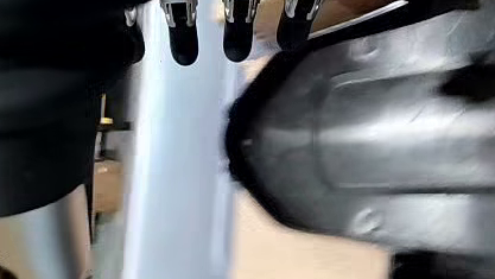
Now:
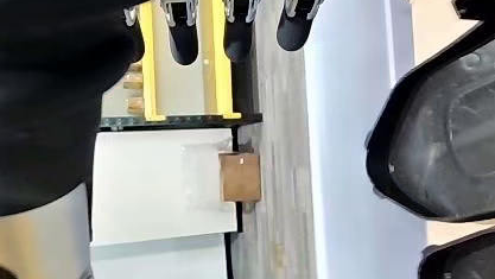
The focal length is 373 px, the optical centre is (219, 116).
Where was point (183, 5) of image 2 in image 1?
on the gripper
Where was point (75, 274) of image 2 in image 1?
on the gripper
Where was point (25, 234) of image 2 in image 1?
on the gripper
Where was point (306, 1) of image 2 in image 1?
on the gripper
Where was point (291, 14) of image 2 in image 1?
on the gripper
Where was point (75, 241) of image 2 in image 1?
on the gripper
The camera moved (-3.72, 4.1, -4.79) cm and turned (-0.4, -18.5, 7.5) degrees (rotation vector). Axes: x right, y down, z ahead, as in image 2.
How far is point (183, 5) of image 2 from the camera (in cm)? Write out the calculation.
Match in image 1: it moves with the camera, so can't triangulate
Estimated depth ~ 15.6 cm
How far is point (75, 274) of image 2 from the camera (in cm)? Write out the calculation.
Match in image 1: it moves with the camera, so can't triangulate
Estimated depth ~ 7.9 cm
